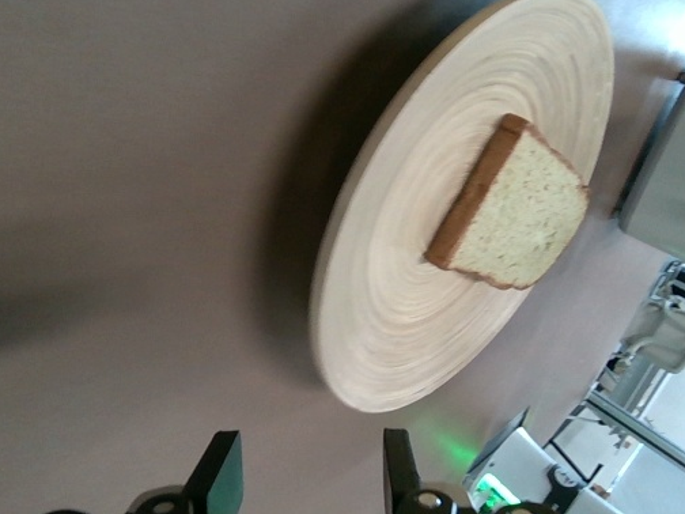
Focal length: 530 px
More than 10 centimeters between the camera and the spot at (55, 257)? Yep
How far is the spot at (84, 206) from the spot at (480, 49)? 19.2 centimeters
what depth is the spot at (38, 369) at 22.0 centimeters
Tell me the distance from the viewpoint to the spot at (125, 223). 21.6 centimeters
